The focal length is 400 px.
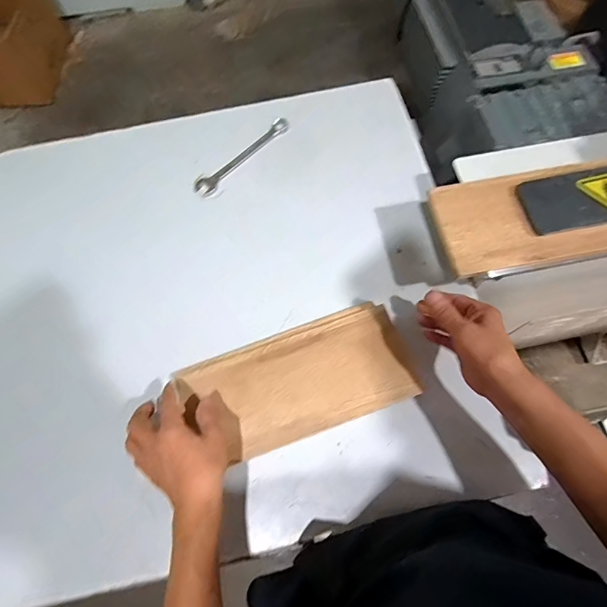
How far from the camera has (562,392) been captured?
1426 mm

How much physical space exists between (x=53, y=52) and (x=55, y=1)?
329mm

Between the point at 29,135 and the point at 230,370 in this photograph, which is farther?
the point at 29,135

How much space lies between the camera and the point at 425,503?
0.510m

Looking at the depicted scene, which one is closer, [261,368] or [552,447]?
[552,447]

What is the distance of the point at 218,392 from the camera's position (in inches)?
20.55

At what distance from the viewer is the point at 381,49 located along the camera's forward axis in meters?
2.066

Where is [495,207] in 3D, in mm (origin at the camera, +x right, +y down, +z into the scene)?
(249, -124, 518)

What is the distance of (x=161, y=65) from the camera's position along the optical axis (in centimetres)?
197.7

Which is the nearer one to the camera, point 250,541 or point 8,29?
point 250,541

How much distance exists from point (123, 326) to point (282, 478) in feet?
1.249

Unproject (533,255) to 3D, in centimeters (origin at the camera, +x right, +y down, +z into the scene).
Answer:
(28.9, -6.1, 50.0)

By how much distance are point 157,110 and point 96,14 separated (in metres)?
0.683

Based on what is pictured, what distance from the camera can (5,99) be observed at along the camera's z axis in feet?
6.421

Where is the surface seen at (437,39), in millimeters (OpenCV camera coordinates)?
(258, -506, 766)

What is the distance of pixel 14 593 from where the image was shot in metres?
0.476

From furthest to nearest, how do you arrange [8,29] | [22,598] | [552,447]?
[8,29] → [22,598] → [552,447]

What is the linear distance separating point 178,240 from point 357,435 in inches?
18.71

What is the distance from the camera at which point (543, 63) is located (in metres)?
0.640

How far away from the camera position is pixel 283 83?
222.1 centimetres

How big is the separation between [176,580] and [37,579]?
26.3cm

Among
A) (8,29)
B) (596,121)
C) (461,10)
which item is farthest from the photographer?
(8,29)

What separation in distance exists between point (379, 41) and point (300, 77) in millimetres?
448
